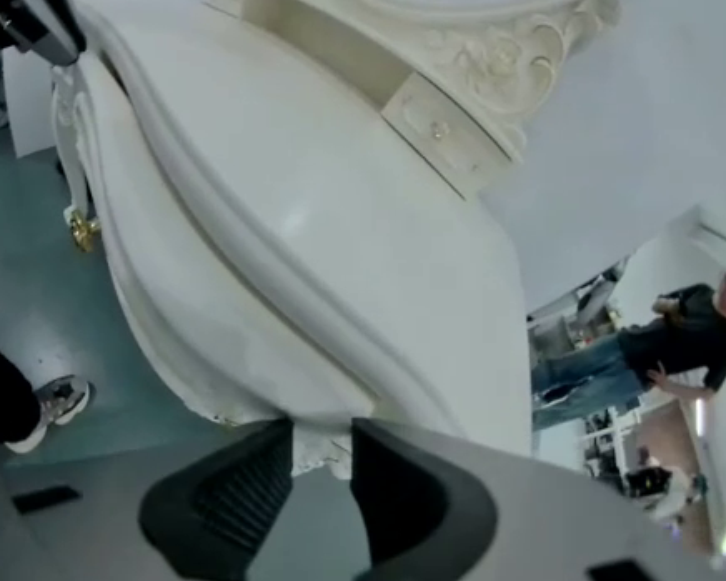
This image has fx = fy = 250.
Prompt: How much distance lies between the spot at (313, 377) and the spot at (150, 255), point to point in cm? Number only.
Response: 9.2

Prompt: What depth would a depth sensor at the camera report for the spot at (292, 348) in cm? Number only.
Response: 10.1

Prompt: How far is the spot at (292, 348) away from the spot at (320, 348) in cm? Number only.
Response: 1.2

